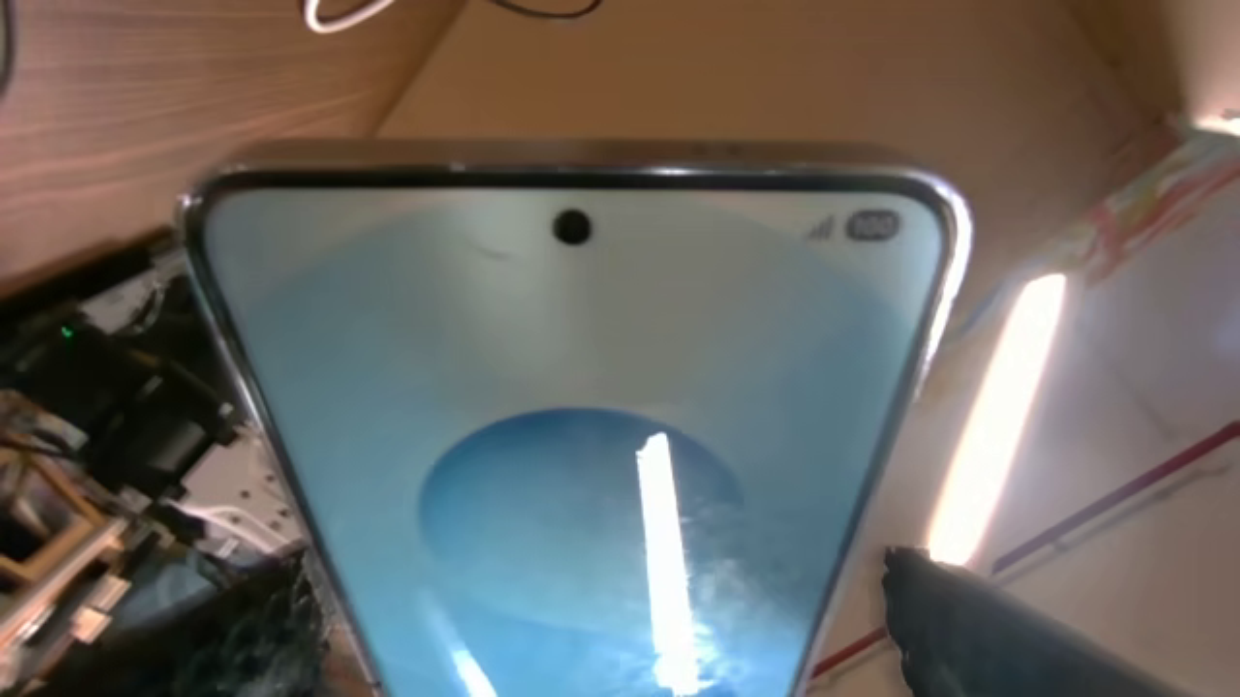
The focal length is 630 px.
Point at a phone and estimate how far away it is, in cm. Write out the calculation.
Position in the image: (578, 341)
Edges: (257, 418), (900, 421)
Span in the image = sqrt((900 - 257)^2 + (421 - 418)^2) = 643 px
True span ≈ 8.0 cm
Depth = focal length * true span / span in the image = 630 * 8.0 / 643 = 7.8 cm
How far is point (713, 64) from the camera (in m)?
0.777
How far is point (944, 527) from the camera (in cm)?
155.7
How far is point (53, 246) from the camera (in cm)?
41.1
